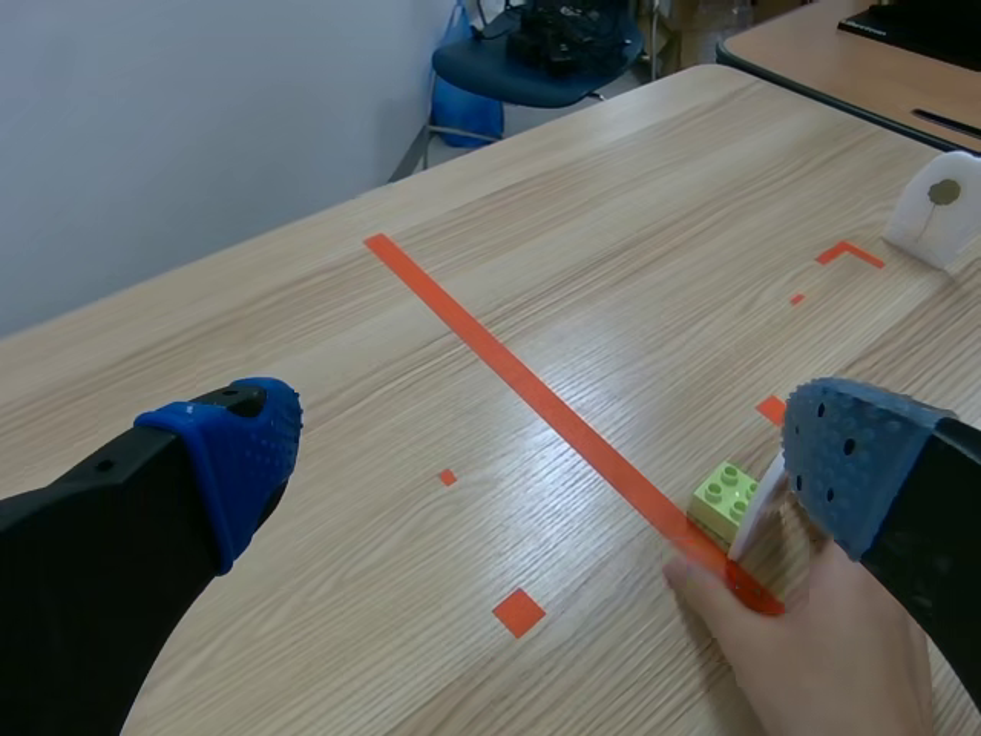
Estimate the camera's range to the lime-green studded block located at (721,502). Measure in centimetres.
32.7 cm
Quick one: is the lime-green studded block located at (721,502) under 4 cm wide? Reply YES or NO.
YES
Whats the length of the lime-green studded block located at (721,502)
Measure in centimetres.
3.7 cm
